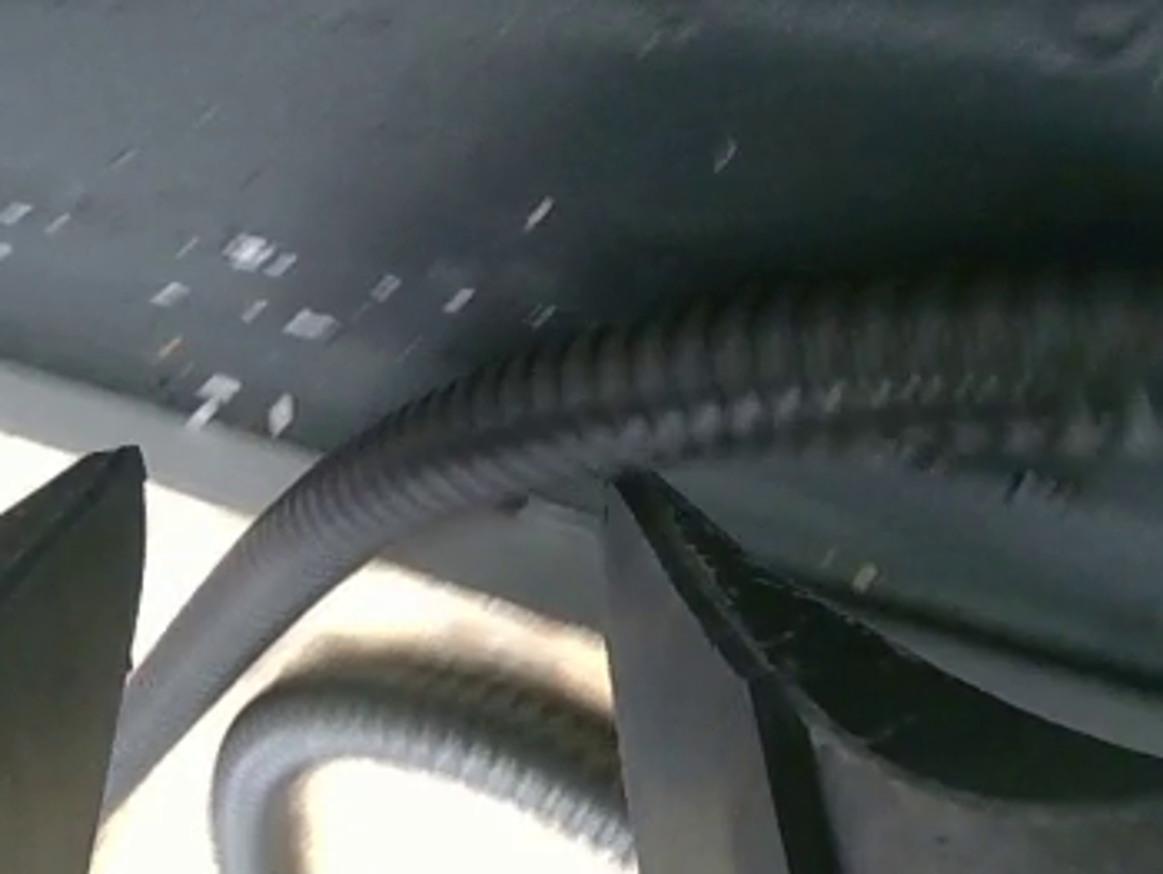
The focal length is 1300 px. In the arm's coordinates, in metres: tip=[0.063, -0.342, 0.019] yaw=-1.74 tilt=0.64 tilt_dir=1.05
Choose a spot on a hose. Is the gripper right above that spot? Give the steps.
Hose: pixel (513, 746)
Where the gripper would land: (371, 490)
Error right in the image ≈ 0.019 m
Error up in the image ≈ -0.040 m
Image right, in the arm's axes = (cos(yaw), sin(yaw)) = (cos(-1.74), sin(-1.74)) = (-0.168, -0.986)
Image up, in the arm's axes = (-sin(yaw), cos(yaw)) = (0.986, -0.168)
Move = error right * image right + error up * image up = 0.019 * (-0.168, -0.986) + (-0.040) * (0.986, -0.168) = (-0.043, -0.012) m
New position = tip + move = (0.063, -0.342) + (-0.043, -0.012) = (0.020, -0.354) m
Distance to move = sqrt((-0.043)^2 + (-0.012)^2) = 0.045 m
Lined up (within 0.02 m)? 0.045 >= 0.02, so no
